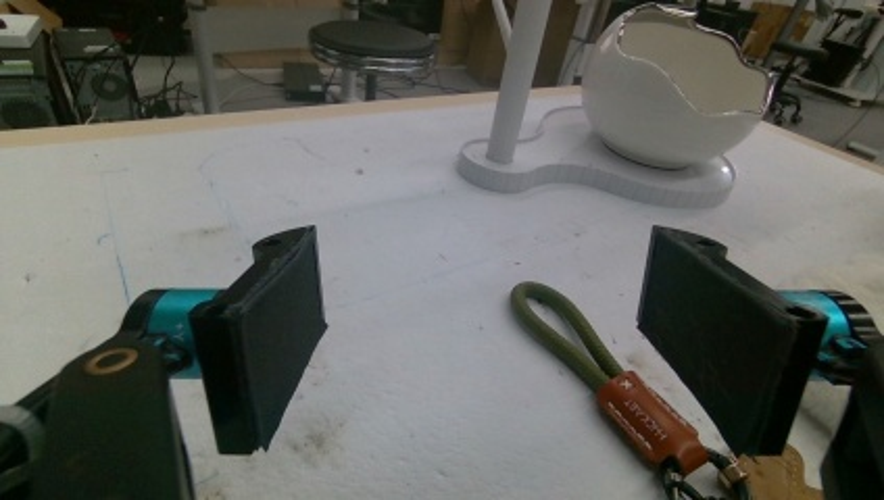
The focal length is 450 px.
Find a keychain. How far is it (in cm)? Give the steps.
Pixel: (661, 434)
Edges: (511, 294), (692, 469)
Size in pixels = sqrt((692 - 511)^2 + (469 - 294)^2) = 252 px
Real size ≈ 10.0 cm
Depth = focal length * real size / size in pixels = 450 * 10.0 / 252 = 17.9 cm
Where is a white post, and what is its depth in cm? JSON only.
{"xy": [501, 128], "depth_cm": 31.2}
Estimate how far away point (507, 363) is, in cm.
19.5
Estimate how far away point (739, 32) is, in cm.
334.4
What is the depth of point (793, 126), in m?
2.839
